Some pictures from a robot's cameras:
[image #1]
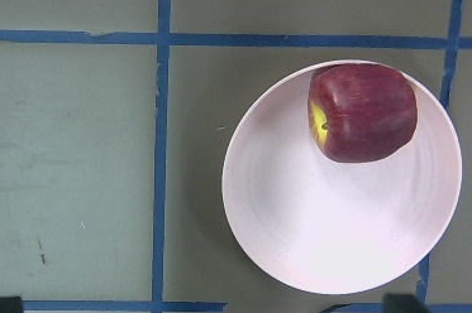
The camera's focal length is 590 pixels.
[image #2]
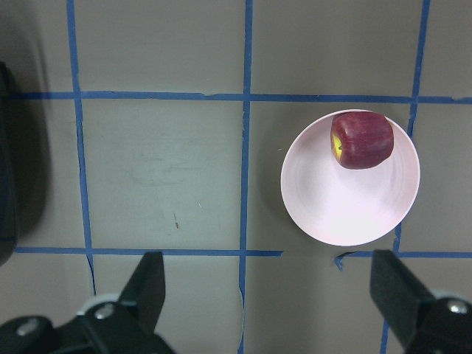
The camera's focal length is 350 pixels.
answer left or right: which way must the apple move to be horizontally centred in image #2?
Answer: Left
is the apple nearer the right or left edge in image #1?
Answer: Right
